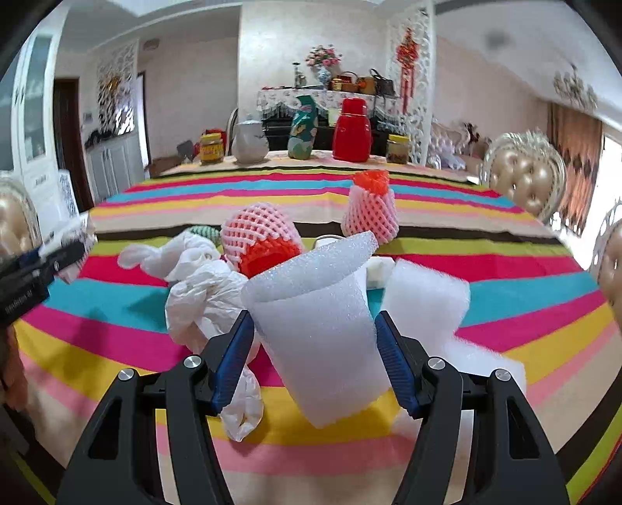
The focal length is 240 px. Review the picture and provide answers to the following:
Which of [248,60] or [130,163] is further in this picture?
[130,163]

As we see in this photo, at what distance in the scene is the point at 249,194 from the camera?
18.97 inches

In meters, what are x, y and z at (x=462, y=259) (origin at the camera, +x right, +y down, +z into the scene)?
(0.217, 0.004, 0.302)

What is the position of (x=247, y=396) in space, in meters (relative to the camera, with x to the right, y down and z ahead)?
(-0.041, 0.085, 0.125)

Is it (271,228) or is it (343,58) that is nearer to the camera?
(271,228)

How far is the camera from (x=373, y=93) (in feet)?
7.105

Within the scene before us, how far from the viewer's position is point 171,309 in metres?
0.145

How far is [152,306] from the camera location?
20.7 cm

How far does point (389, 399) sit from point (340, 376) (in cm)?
6.9

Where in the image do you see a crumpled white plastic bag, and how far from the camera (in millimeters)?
(198,288), 152 millimeters

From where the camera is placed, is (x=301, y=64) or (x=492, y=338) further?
(x=301, y=64)

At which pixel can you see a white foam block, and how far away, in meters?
[424, 299], 0.127 meters

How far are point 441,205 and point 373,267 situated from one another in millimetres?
360

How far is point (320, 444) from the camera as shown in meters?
0.117

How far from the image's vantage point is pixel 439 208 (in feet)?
1.524

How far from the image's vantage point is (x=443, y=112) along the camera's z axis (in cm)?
260.8

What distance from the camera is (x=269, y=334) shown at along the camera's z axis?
0.098 m

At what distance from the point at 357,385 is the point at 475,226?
0.441 meters

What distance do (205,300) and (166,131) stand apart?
4.238 m
